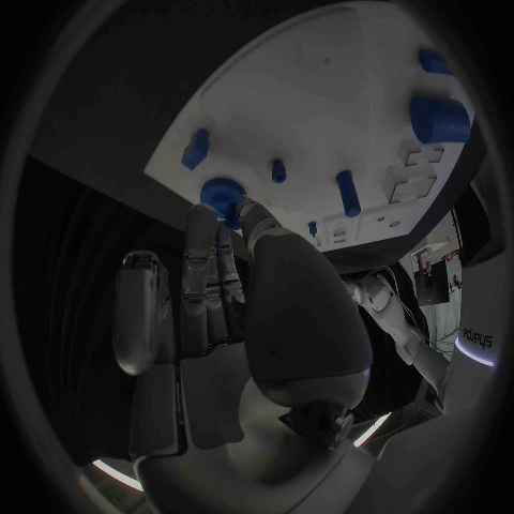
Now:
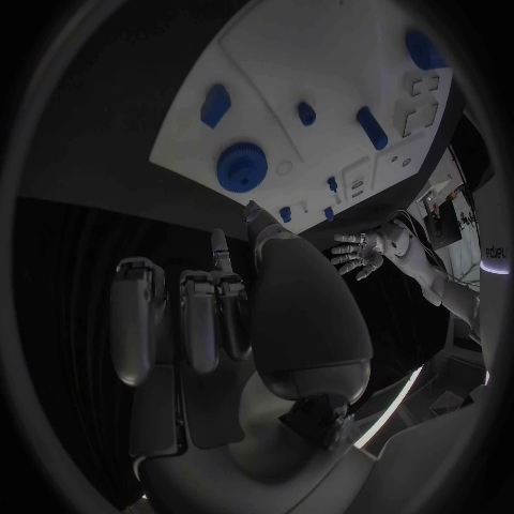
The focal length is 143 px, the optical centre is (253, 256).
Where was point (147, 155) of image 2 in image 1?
[142, 168]
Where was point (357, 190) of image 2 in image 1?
[339, 237]
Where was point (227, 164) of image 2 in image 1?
[208, 194]
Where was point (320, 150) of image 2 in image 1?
[297, 200]
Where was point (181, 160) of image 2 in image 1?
[171, 179]
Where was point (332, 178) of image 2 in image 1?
[313, 222]
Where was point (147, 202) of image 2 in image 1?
[140, 201]
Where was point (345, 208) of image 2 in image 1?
[326, 250]
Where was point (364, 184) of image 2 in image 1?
[347, 234]
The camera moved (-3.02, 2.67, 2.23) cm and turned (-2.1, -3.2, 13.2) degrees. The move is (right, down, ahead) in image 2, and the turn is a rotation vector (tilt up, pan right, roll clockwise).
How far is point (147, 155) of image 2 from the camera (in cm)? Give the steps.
Same point in image 1: (142, 168)
Lens distortion: too large to triangulate
Depth ≈ 11.4 cm
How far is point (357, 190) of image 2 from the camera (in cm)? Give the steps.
Same point in image 1: (339, 237)
Lens distortion: too large to triangulate
Depth ≈ 23.9 cm
